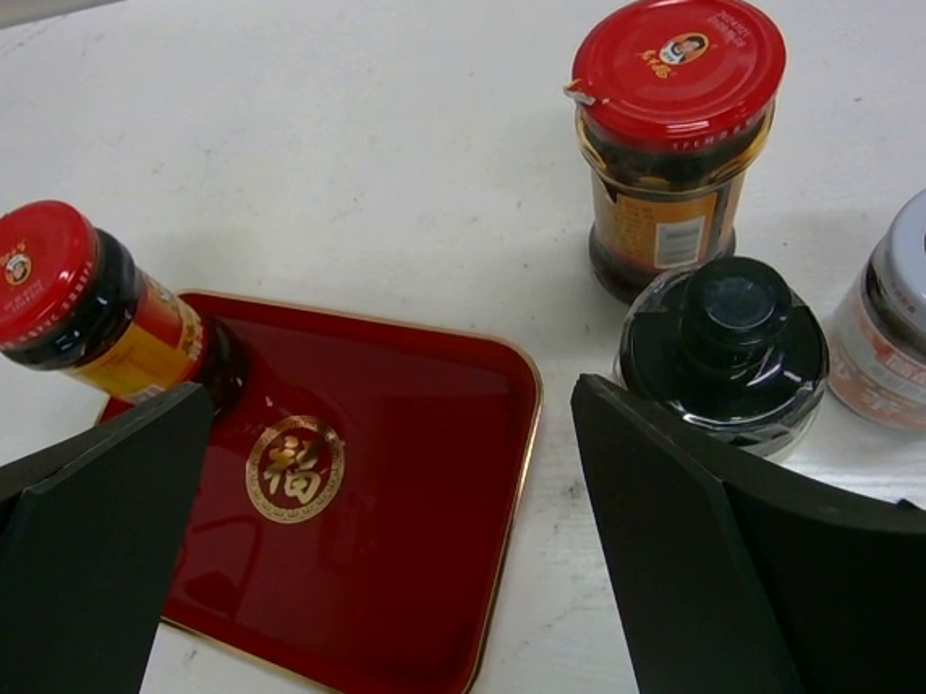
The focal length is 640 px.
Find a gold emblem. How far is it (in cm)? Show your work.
Pixel: (295, 468)
Endpoints: (294, 416), (294, 523)
Size in pixels = 523 - 416 = 107 px
Physical size ≈ 5.5 cm
Depth = focal length × physical size / size in pixels = 640 × 5.5 / 107 = 32.9 cm
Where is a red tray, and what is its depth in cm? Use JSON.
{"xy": [408, 563], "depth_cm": 29.0}
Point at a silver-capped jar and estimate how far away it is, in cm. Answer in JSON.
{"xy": [892, 322], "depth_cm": 20.9}
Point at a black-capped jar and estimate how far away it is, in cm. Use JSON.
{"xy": [726, 348], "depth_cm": 16.2}
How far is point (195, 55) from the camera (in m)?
0.515
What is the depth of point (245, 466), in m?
0.337
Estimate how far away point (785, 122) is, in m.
0.335
